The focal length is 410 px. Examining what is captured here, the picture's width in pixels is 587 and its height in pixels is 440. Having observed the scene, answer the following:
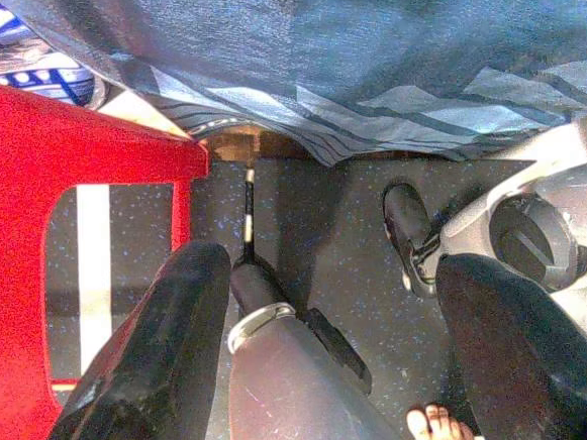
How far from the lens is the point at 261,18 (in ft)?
0.79

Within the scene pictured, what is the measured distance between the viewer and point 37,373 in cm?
26.0

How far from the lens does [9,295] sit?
237 millimetres

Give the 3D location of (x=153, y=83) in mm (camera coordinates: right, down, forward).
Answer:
(-123, -120, 358)

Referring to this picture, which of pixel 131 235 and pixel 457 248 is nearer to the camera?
pixel 457 248

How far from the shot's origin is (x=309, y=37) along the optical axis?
9.88 inches

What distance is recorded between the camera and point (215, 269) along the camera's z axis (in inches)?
3.37

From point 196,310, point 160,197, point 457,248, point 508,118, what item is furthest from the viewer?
point 160,197

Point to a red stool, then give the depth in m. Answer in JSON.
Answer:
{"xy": [33, 182], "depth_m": 0.255}

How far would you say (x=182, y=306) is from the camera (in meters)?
0.07

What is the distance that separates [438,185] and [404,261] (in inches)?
5.70

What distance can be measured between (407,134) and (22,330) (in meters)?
0.35

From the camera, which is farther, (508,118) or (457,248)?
(457,248)

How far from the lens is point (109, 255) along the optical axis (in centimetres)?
64.5

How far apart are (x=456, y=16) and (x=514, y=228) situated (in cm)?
19.5

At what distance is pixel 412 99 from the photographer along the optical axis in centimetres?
32.3

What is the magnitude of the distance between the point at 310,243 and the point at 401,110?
36.4cm

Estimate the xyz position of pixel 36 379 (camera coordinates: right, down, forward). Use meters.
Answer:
(-0.164, 0.102, 0.259)
